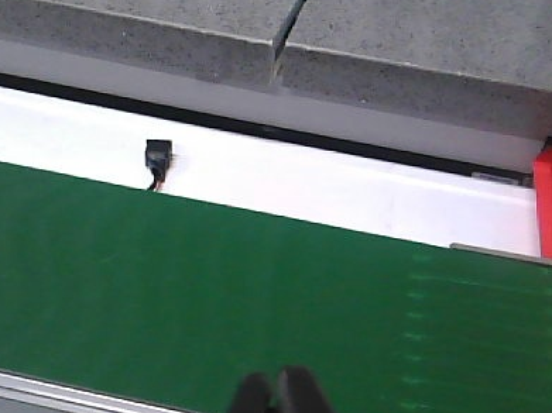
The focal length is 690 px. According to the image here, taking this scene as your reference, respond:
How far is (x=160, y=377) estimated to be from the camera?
0.334m

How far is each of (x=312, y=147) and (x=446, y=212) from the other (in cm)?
13.7

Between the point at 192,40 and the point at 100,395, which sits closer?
the point at 100,395

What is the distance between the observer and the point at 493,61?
1.798 ft

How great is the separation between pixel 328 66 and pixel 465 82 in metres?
0.104

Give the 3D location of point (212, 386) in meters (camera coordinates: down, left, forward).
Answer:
(0.087, 0.031, 0.333)

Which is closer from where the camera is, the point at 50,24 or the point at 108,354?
the point at 108,354

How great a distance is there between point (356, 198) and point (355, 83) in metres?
0.090

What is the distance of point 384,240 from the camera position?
0.419 m

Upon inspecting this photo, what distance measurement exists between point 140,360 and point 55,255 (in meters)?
0.088

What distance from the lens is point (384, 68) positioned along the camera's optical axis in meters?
0.538

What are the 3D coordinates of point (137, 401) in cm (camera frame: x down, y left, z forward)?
(9.2, 6.5, 32.5)

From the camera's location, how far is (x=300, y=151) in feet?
1.969

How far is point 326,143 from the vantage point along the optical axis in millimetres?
621

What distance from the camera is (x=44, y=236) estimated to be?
40.1 centimetres

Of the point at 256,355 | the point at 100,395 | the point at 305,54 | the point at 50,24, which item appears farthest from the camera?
the point at 50,24

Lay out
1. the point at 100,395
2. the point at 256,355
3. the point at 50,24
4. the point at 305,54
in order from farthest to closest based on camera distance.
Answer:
1. the point at 50,24
2. the point at 305,54
3. the point at 256,355
4. the point at 100,395

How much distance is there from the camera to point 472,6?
62.1cm

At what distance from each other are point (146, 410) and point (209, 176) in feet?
0.880

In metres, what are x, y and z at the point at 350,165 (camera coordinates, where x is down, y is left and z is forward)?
(-0.034, -0.063, 0.589)

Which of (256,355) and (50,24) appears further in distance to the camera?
(50,24)

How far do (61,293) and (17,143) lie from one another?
0.254 meters

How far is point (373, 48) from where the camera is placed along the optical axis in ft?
1.801
